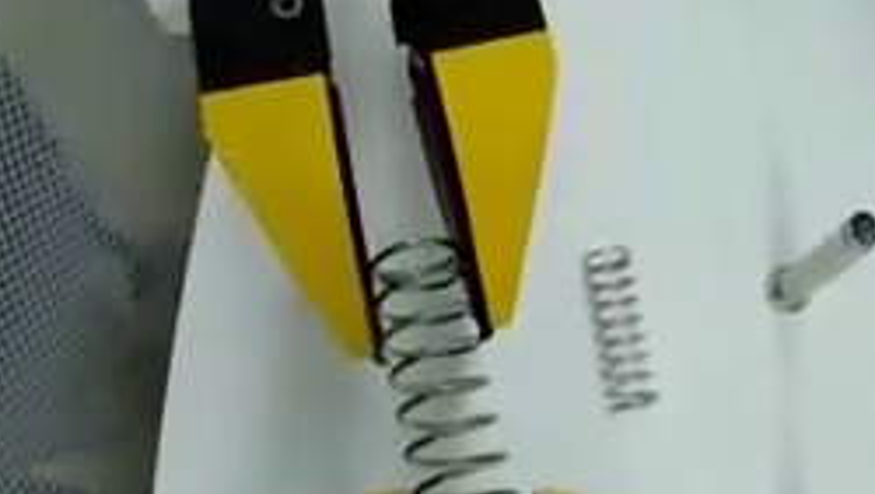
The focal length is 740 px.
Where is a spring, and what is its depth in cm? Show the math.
Location: (610, 275)
Edge pixels: (603, 247), (632, 409)
Size in the image = √((632 - 603)² + (409 - 247)²) = 165 px
Physical size ≈ 5.4 cm
Depth = focal length × physical size / size in the image = 740 × 5.4 / 165 = 24.2 cm
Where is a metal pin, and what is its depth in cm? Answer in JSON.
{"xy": [796, 285], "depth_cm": 22.1}
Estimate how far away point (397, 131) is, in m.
0.266
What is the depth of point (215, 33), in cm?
11.6
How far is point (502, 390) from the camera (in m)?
0.225
